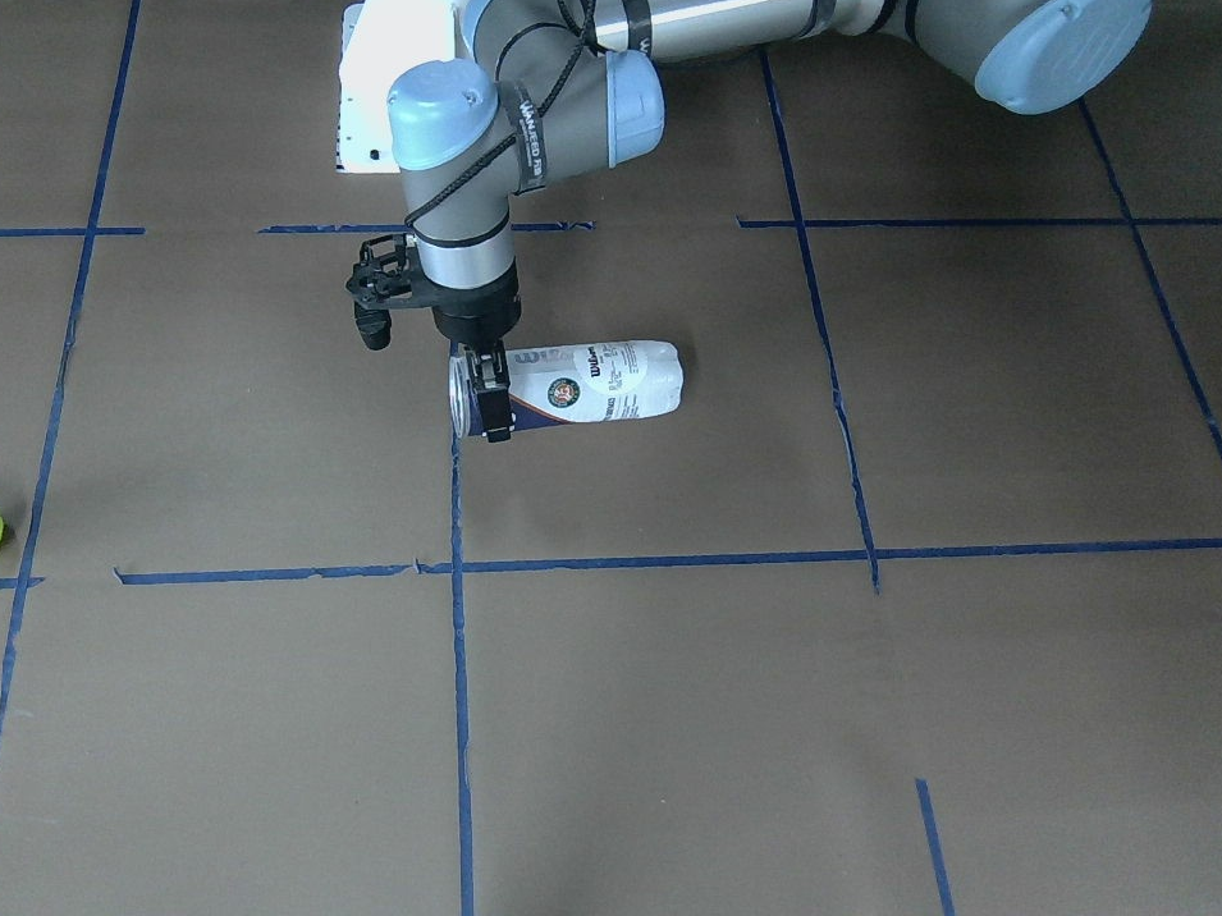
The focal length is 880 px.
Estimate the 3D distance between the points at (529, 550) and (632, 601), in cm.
10.9
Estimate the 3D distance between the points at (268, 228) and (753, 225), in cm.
54.9
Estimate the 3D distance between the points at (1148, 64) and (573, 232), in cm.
80.9
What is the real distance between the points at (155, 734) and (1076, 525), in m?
0.895
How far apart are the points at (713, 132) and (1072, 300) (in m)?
0.452
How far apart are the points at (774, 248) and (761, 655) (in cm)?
47.0
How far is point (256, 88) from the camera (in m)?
1.067
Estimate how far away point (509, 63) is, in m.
0.667
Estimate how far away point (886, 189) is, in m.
1.054
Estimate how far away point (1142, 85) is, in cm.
113.1
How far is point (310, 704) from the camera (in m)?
0.776
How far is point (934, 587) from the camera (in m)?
0.849
